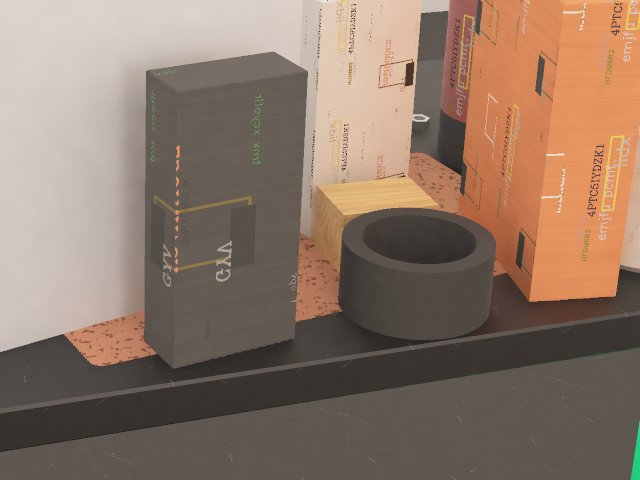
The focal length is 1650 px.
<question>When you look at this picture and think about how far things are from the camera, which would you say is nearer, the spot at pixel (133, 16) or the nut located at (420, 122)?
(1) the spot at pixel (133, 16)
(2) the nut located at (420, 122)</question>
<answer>1</answer>
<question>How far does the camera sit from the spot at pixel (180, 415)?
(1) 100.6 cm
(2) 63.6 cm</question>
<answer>1</answer>
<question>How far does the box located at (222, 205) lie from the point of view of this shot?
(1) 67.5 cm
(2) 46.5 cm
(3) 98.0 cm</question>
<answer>3</answer>
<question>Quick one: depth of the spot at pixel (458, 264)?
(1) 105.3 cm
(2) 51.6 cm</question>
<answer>1</answer>
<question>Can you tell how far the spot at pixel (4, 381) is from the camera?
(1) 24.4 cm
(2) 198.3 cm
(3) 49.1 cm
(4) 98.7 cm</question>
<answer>4</answer>
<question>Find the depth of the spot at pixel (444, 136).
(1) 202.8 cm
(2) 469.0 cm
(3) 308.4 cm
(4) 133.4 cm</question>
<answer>4</answer>
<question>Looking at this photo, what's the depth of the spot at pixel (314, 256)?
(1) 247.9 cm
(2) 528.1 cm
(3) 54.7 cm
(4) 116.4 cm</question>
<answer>4</answer>
